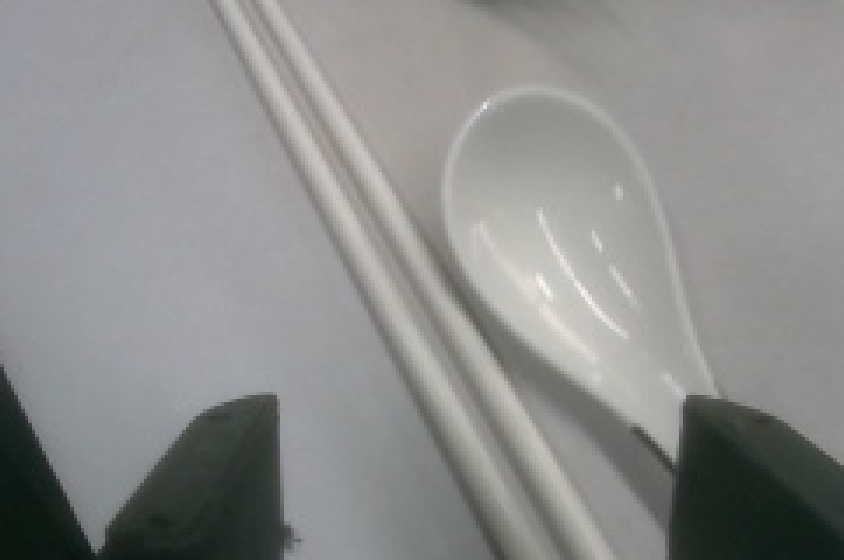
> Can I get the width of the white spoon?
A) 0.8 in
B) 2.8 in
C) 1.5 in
C) 1.5 in
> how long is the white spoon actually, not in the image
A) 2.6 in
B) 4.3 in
A) 2.6 in
